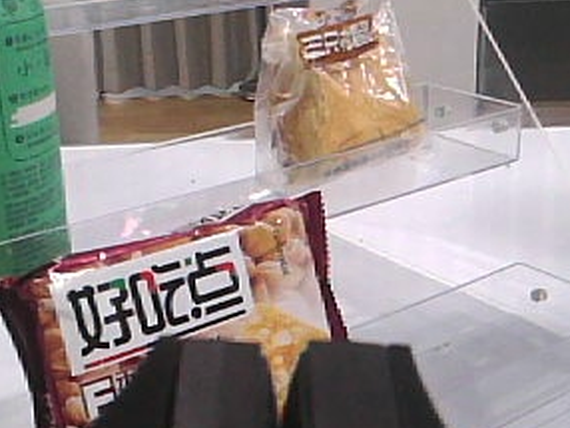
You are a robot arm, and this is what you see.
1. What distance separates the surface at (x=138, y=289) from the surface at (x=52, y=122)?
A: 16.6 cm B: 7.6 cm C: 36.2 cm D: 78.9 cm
B
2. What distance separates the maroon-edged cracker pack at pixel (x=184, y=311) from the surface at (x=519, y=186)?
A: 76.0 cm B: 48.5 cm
B
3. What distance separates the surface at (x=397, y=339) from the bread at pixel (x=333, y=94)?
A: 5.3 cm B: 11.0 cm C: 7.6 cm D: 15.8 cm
D
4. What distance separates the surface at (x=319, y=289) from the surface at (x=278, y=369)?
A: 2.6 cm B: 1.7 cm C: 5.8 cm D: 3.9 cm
D
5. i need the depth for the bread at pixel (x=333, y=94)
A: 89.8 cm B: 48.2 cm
B
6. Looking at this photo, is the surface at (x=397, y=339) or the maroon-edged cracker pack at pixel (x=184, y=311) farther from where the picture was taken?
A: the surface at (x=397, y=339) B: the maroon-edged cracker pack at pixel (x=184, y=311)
A
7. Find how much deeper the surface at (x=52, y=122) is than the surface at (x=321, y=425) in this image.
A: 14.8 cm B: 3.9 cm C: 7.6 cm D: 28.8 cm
D
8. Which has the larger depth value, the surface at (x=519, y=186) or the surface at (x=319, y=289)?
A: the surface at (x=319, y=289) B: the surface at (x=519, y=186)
B
